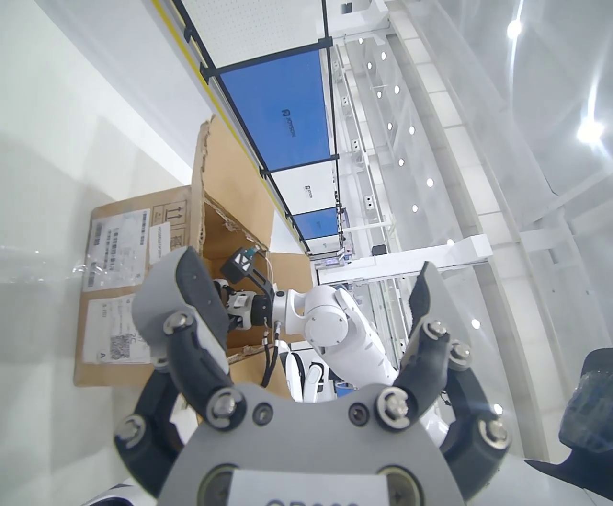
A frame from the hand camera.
depth of pixel [130, 44]
Use millimetres. Answer: 1154 mm.
Camera-wise, pixel [373, 120] or pixel [89, 232], which is closer? Answer: Pixel [89, 232].
Find the depth of pixel [112, 477]. Use millimetres. Answer: 259 mm.
Pixel [558, 340] vs pixel [283, 136]: how much deeper into the scene is the first (millimetres)? Answer: 1131 mm.
What's the depth to pixel [197, 332] (millimetres)? Answer: 79 mm.
Could you tell me how far apart pixel [558, 340] and pixel [112, 477] really are (millimetres)? Answer: 6177 mm.
Tell me how far it is between pixel [197, 332] and pixel [373, 120]. Use millimetres. Answer: 7650 mm.
What's the spatial distance between pixel [283, 136] and pixel [89, 232] (millimetres)? Answer: 2818 mm.
